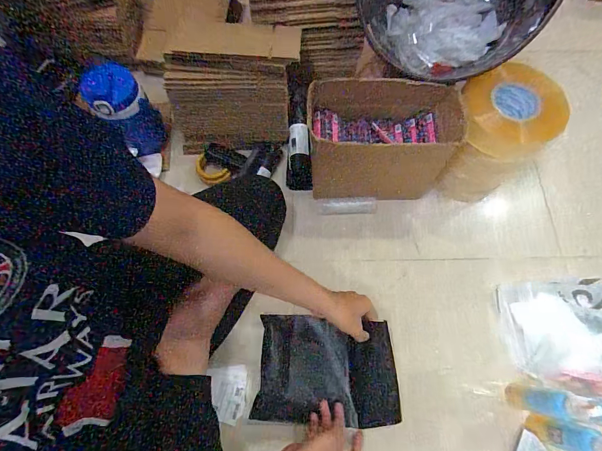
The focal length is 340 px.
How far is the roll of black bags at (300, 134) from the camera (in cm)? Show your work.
Edge pixels: (299, 62), (299, 191)
True size ≈ 28.1 cm
Size in pixels = 191 − 62 = 129 px
Distance from the camera = focal length × true size ÷ size in pixels = 340 × 28.1 ÷ 129 = 74.1 cm
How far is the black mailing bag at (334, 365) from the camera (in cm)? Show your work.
Edge pixels: (248, 415), (401, 415)
True size ≈ 29.0 cm
Size in pixels = 401 − 248 = 153 px
Distance from the camera = focal length × true size ÷ size in pixels = 340 × 29.0 ÷ 153 = 64.4 cm
